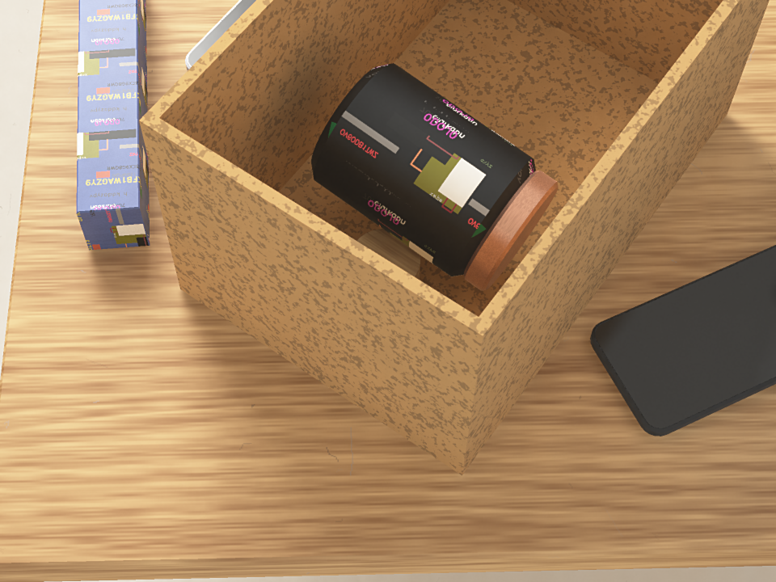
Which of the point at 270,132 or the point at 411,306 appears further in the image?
the point at 270,132

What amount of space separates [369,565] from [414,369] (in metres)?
0.126

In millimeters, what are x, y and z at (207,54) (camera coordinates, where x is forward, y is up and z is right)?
(713, 118, -90)

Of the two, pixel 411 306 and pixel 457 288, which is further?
pixel 457 288

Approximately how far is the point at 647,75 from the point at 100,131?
1.134ft

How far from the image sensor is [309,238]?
67.5 cm

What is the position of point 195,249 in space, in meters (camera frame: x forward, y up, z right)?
(0.779, 0.023, -0.105)

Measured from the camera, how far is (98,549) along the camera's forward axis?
767 millimetres

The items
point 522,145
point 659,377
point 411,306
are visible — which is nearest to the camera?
point 411,306

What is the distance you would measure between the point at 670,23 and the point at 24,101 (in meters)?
0.983

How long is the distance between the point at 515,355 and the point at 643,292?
0.479 ft

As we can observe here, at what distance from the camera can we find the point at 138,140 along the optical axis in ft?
2.762

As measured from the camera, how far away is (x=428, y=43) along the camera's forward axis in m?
0.928

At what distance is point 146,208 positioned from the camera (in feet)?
2.806

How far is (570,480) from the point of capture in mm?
788

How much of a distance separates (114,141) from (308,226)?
0.222 meters

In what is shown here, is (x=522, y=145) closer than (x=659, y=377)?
No

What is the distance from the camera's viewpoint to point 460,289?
84.1cm

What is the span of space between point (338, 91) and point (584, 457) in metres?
0.265

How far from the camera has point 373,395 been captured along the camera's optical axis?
0.780 meters

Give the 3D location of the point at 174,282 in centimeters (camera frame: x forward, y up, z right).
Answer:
(84.5, 0.5, -12.6)

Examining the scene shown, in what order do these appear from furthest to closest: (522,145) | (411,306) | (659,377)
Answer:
(522,145) → (659,377) → (411,306)

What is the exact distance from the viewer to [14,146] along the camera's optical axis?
162.1 cm
